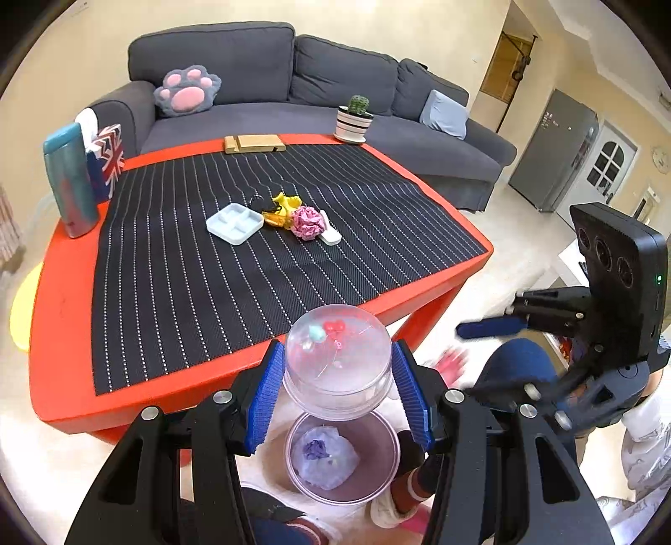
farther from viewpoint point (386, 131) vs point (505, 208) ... point (505, 208)
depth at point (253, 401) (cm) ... 7.5
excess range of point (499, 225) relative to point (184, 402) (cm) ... 151.1
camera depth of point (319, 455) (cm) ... 50.8
